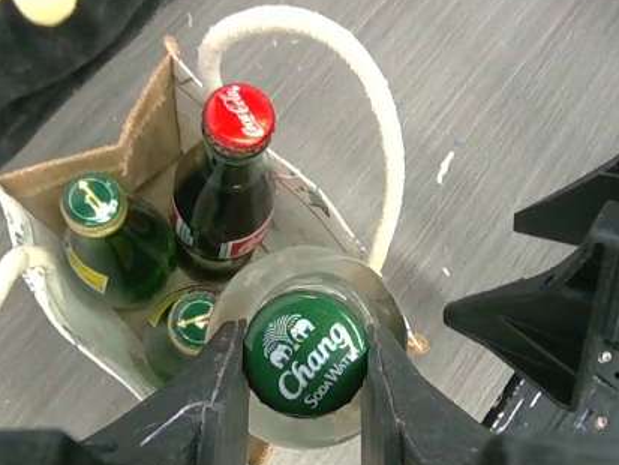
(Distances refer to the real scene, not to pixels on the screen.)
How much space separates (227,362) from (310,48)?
442 millimetres

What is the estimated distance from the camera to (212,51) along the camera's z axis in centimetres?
26.3

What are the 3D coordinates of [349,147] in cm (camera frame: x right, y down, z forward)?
(3.4, -7.1, 50.1)

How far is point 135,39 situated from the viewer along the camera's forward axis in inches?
19.07

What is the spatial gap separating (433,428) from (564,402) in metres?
0.22

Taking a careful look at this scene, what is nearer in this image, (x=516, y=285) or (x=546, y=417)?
(x=516, y=285)

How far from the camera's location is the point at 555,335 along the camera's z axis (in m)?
0.27

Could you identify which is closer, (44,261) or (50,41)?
(44,261)

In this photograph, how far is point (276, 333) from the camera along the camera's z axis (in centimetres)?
12.5

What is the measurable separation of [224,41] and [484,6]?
0.39m

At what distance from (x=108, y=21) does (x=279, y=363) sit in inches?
15.25

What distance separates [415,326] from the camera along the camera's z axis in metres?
0.47

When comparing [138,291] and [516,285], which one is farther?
[138,291]

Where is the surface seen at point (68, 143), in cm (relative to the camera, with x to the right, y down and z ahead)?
(-18.5, -6.8, 45.4)

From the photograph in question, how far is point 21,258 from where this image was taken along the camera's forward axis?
0.28 meters

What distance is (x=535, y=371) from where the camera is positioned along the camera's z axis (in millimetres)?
276

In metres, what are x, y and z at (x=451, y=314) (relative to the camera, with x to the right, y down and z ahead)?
(0.074, 0.043, 0.303)

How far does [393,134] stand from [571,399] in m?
0.15

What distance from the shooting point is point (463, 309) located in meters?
0.30

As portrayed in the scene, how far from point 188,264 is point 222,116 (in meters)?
0.18

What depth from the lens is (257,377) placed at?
0.341 ft

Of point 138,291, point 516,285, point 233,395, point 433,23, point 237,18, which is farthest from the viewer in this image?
point 433,23

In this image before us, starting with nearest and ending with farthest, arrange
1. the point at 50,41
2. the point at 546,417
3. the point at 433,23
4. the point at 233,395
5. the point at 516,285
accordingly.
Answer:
the point at 233,395 < the point at 516,285 < the point at 50,41 < the point at 546,417 < the point at 433,23
